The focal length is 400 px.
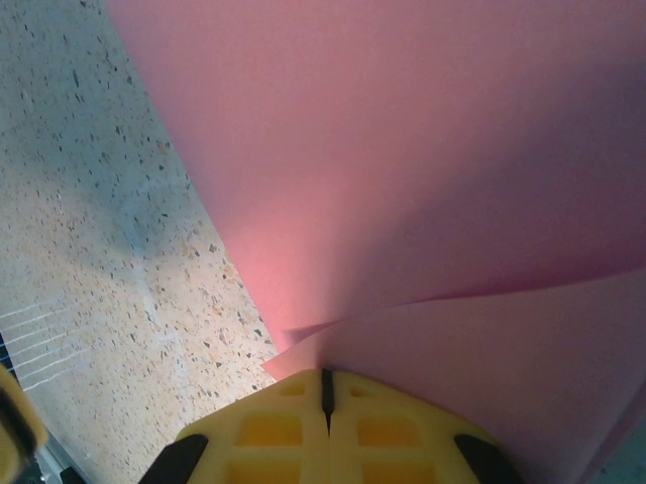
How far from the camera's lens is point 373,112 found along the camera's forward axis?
0.218 feet

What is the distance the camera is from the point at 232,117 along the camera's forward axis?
3.50 inches

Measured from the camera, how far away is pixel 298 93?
0.07 meters

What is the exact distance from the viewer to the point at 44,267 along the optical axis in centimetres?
23.7

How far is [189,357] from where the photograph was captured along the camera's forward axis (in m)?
0.14

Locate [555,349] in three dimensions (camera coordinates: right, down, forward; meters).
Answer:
(0.033, 0.015, 0.056)

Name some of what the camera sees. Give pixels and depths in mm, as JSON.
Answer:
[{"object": "sheet", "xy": [423, 151], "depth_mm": 63}]

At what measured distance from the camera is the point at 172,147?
110mm

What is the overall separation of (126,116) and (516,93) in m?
0.11

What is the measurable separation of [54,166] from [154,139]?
0.313 feet

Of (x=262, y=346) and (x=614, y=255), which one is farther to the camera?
(x=262, y=346)

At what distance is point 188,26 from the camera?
0.09 metres

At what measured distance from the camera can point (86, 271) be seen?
189 mm

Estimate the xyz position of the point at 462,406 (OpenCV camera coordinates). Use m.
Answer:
(0.024, 0.028, 0.069)

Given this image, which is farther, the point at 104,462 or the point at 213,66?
the point at 104,462

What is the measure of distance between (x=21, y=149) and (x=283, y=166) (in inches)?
7.48

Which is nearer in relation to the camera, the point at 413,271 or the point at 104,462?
the point at 413,271
